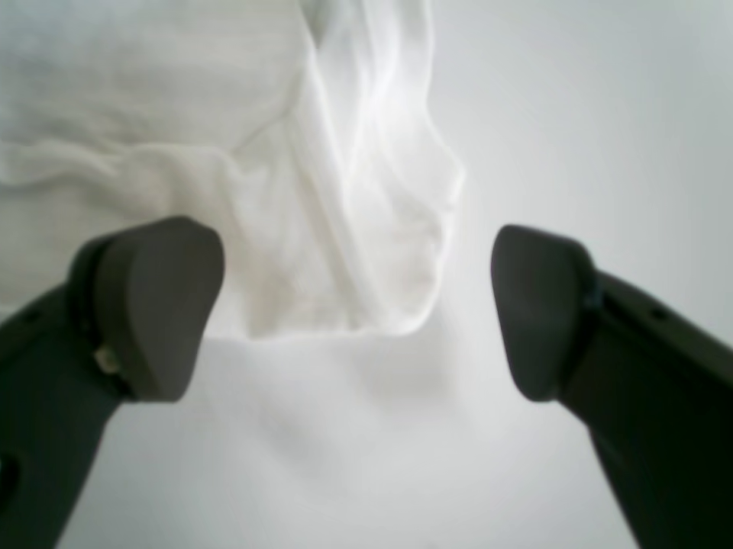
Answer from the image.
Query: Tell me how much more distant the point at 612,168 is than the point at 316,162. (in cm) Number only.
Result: 2.4
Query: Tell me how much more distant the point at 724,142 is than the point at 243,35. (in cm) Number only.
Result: 2.6
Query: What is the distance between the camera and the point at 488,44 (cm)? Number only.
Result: 16.5
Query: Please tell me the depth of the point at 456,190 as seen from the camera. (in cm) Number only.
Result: 16.1
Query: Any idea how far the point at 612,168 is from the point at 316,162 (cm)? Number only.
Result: 11.8
